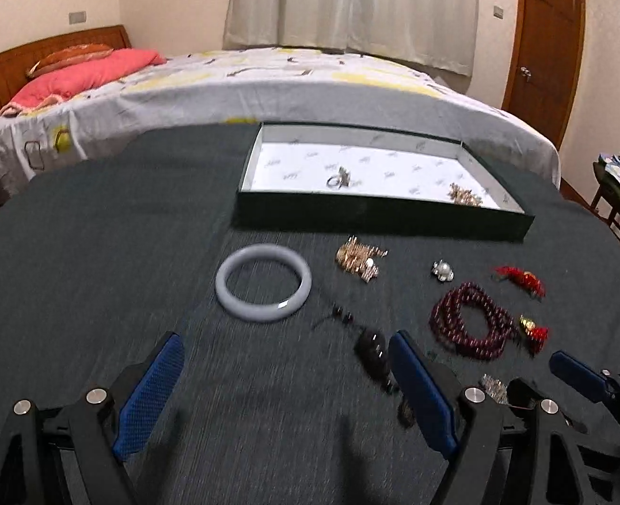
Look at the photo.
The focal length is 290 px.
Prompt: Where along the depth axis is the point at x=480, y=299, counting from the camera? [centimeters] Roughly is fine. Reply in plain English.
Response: The depth of the point at x=480, y=299 is 21 centimeters.

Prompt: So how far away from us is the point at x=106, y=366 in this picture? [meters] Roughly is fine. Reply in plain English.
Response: The point at x=106, y=366 is at a depth of 0.14 meters.

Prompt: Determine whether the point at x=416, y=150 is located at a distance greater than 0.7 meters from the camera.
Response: No.

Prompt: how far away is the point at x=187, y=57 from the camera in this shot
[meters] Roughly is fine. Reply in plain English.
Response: The point at x=187, y=57 is at a depth of 1.39 meters.

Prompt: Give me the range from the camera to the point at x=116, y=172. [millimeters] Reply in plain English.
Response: Looking through the camera, the point at x=116, y=172 is about 332 millimeters away.

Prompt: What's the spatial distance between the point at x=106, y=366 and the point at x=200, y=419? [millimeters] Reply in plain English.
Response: The 3D distance between the point at x=106, y=366 and the point at x=200, y=419 comes to 75 millimeters.

